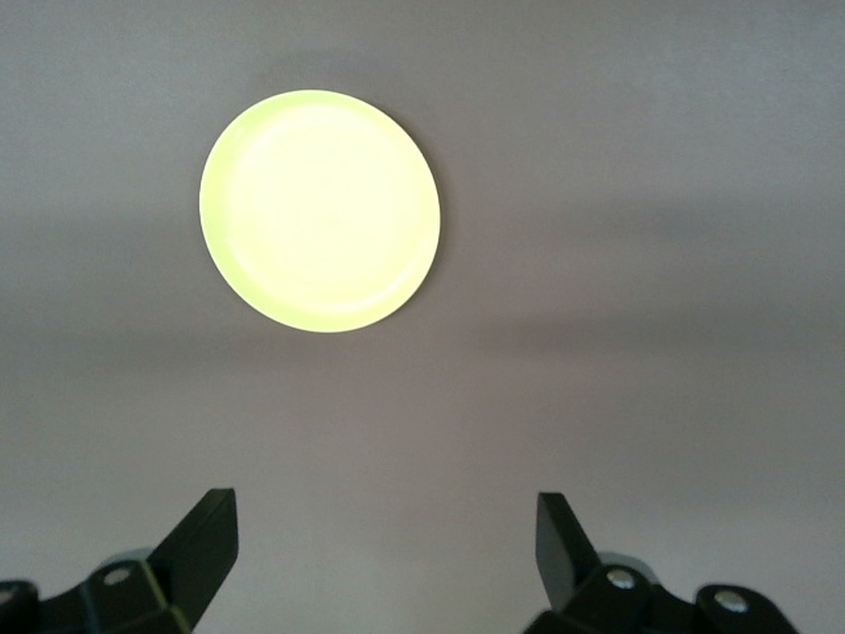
What would you say the width of the yellow plate is?

Probably around 0.183 m.

Say the depth of the yellow plate.

The yellow plate sits about 0.403 m away.

